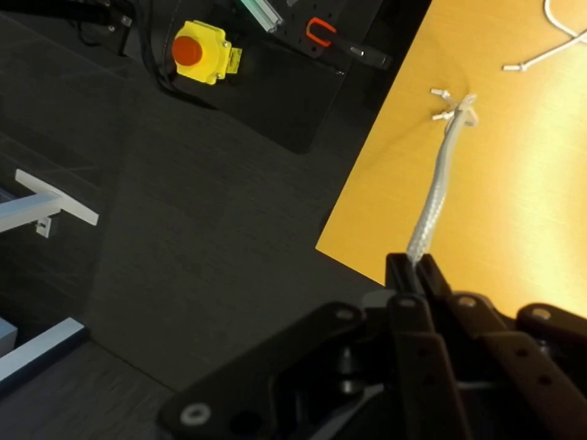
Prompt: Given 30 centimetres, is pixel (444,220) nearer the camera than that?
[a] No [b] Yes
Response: [a]

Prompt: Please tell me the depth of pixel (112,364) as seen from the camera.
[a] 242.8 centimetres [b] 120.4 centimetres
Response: [a]

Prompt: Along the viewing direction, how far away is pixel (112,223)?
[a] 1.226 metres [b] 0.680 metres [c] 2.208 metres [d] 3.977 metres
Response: [c]

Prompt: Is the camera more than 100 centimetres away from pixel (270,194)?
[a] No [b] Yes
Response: [b]

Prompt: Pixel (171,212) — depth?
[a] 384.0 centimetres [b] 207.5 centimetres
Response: [b]

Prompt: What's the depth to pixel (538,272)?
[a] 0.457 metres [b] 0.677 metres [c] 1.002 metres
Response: [b]

